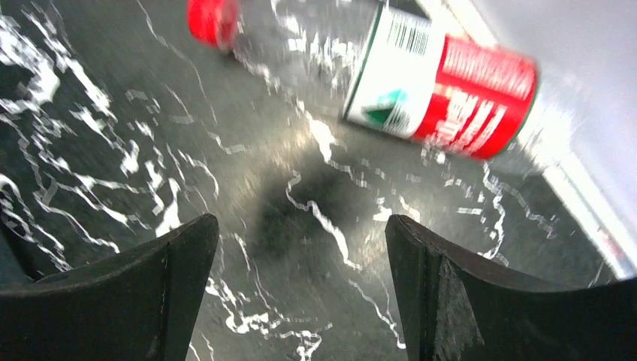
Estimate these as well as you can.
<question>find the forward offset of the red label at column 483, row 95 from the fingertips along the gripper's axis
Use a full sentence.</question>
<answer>The red label at column 483, row 95 lies ahead of the gripper tips, along the gripper axis, by 52 mm.</answer>
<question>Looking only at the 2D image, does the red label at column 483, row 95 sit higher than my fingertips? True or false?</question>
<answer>True.</answer>
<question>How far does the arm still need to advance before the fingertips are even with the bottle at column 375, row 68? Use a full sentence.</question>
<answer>The remaining forward travel before the fingers are even with the bottle at column 375, row 68 is 67 mm.</answer>
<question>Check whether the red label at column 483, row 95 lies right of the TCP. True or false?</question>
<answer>true</answer>
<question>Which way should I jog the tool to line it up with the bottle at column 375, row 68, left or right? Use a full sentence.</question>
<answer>To center on the bottle at column 375, row 68, the arm must translate right.</answer>
